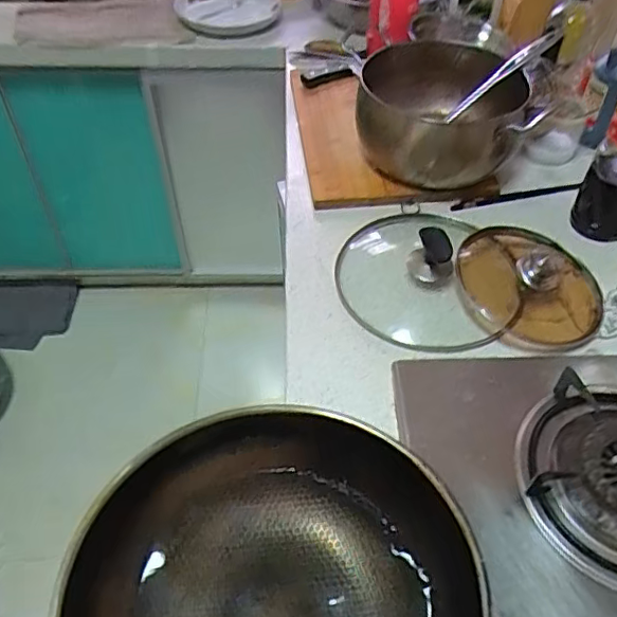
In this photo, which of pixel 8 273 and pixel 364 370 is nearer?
pixel 364 370

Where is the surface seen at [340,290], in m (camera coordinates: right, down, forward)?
(0.042, -0.024, 0.791)

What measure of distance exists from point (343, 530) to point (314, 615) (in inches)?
2.97

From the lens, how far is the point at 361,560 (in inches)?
20.73

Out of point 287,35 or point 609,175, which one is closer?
point 609,175

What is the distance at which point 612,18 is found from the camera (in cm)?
96.2

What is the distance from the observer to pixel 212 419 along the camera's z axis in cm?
54.2

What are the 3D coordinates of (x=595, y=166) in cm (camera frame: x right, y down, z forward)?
(39.5, -19.5, 81.2)

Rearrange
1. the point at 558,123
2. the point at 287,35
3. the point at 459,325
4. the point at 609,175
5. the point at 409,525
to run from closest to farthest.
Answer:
the point at 409,525 → the point at 459,325 → the point at 609,175 → the point at 558,123 → the point at 287,35

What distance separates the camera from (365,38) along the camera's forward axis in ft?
3.971

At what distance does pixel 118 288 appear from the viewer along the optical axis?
1794 millimetres

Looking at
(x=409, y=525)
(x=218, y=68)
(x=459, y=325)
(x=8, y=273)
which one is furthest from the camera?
(x=8, y=273)

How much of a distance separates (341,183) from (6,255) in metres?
1.213

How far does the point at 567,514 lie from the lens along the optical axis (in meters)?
0.550

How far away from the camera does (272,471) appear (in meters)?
0.566

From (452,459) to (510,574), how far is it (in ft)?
0.400

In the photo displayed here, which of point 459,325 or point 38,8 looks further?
point 38,8

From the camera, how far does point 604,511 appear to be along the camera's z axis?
540 mm

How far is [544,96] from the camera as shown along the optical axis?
2.921ft

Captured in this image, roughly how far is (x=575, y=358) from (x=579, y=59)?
594 millimetres

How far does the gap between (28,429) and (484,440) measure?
128.4cm

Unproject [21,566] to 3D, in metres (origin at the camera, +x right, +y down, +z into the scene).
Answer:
(-0.598, 0.539, 1.262)

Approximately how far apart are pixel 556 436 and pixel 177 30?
44.13 inches
